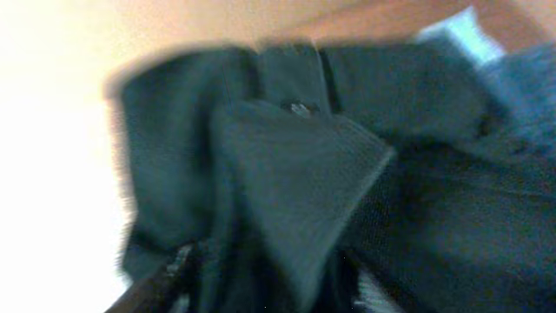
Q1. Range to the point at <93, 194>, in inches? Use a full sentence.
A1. Relative to the camera, the point at <93, 194> sits at a depth of 10.1 in.

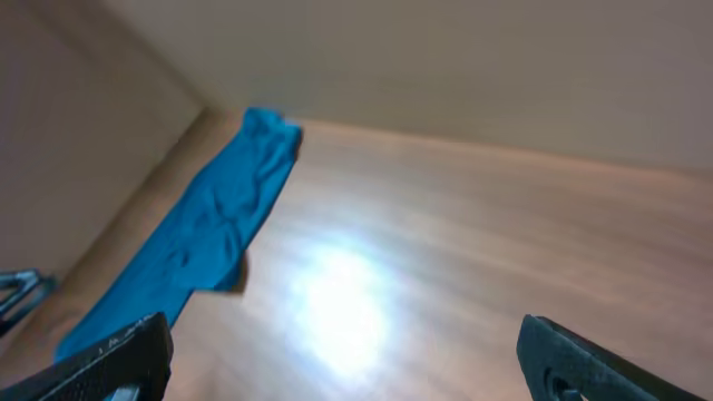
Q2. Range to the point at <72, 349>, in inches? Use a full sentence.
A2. Relative to the camera, the point at <72, 349> sits at a depth of 26.9 in.

